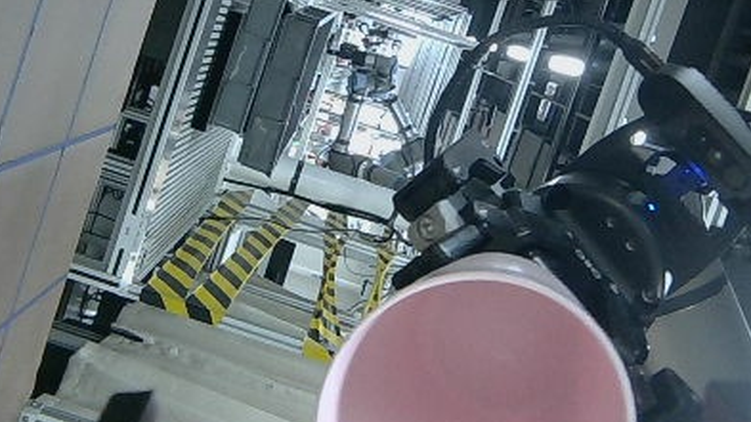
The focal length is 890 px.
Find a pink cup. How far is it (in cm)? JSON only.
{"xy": [474, 419], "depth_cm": 26.1}
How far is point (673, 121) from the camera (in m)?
0.38
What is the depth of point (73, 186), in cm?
123.9
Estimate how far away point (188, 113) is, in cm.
203.0
